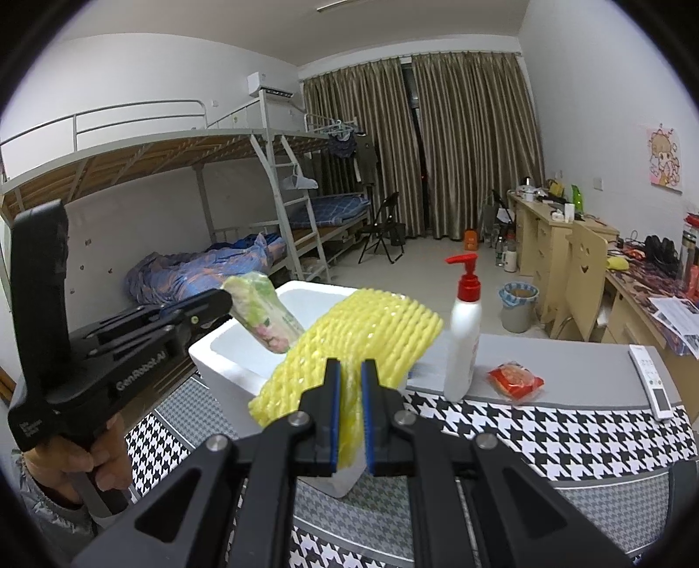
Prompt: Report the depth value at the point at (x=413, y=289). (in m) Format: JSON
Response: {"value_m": 2.25}

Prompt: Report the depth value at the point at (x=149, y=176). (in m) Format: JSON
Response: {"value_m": 1.62}

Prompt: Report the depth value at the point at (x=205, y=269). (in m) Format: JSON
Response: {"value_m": 1.36}

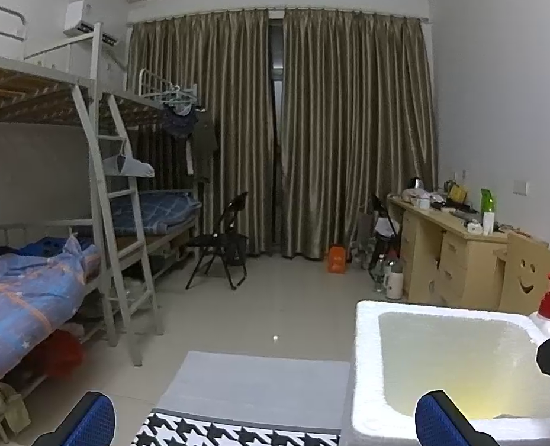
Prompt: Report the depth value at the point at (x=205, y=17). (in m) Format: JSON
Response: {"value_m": 3.47}

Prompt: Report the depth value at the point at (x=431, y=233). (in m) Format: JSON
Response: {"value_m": 2.36}

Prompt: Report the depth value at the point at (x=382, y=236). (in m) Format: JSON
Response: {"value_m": 3.03}

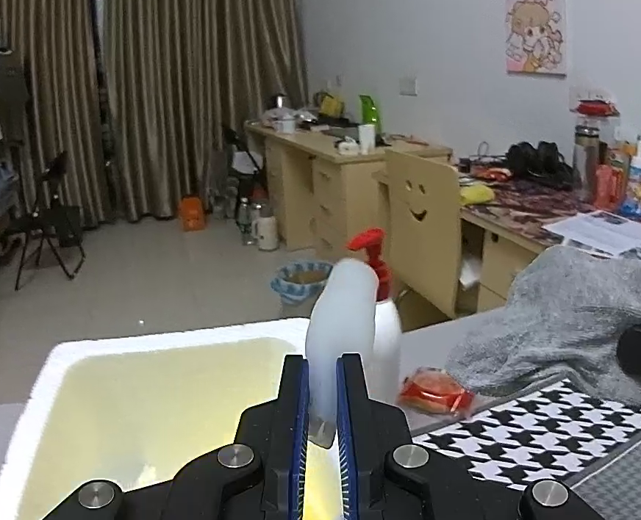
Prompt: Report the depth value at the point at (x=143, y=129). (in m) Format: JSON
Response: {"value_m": 3.25}

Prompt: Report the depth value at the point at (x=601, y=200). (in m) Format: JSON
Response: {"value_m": 1.06}

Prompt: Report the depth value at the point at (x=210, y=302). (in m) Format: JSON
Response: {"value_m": 2.18}

